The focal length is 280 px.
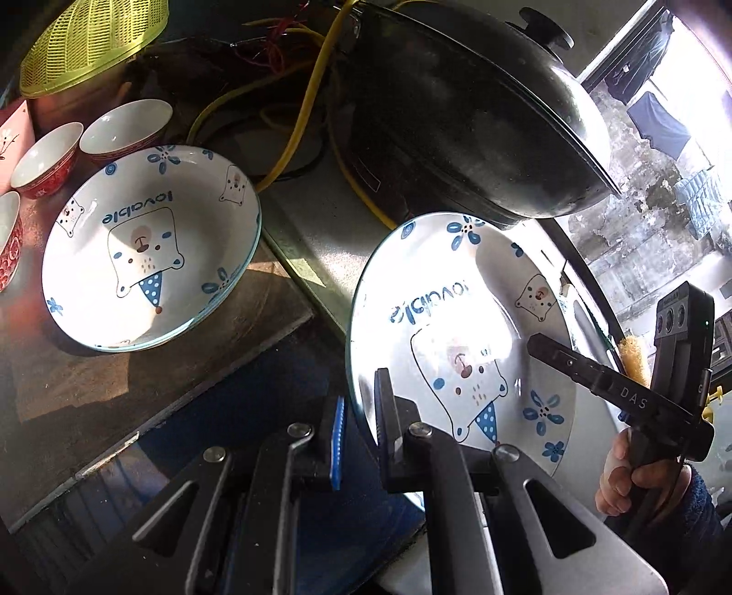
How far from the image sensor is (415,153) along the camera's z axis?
0.20 m

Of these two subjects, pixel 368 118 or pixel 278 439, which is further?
pixel 368 118

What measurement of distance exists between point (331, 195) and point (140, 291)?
19.0 cm

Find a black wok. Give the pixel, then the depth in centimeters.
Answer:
(479, 115), 13.9 centimeters

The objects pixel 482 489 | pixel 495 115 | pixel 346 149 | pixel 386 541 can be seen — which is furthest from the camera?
pixel 346 149

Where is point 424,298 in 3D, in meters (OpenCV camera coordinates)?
(0.034, -0.003, 0.156)

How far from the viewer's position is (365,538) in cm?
15.3

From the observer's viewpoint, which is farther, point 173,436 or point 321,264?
point 321,264

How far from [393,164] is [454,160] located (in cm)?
5.6

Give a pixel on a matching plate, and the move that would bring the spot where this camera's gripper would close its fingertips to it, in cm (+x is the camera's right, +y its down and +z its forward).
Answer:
(152, 247), offset (-16.2, -7.8, 3.6)

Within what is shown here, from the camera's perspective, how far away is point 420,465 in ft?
0.23

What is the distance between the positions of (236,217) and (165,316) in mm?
92

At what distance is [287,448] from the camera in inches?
2.69

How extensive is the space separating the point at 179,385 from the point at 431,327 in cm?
16.4

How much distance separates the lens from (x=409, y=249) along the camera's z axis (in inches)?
5.75

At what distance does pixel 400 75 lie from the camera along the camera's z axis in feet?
0.48

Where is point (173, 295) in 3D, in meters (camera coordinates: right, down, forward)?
(-0.132, -0.006, 0.161)

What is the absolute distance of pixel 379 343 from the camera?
0.437ft

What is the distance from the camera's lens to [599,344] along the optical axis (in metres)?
0.39
